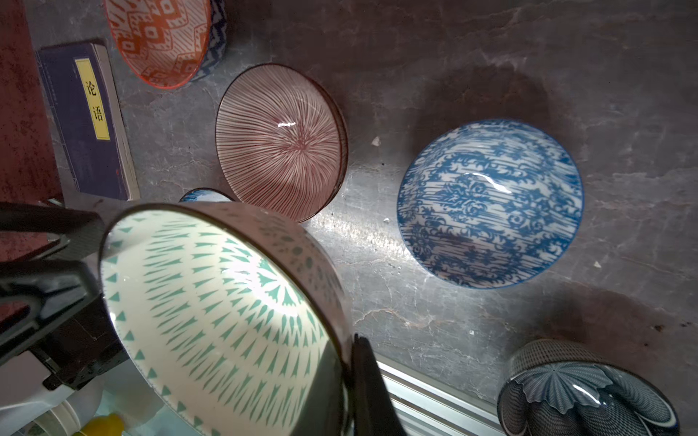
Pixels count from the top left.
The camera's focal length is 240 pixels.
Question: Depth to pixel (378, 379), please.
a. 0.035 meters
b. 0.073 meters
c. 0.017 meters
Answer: b

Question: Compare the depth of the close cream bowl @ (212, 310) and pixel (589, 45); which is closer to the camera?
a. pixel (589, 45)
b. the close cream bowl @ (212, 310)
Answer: b

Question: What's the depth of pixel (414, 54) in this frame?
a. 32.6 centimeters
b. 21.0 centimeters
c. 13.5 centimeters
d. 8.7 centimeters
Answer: b

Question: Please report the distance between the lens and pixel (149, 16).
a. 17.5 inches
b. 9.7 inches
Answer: b

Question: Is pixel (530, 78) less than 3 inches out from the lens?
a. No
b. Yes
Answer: a

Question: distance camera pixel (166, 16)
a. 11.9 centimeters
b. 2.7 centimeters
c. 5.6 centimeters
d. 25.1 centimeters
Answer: d

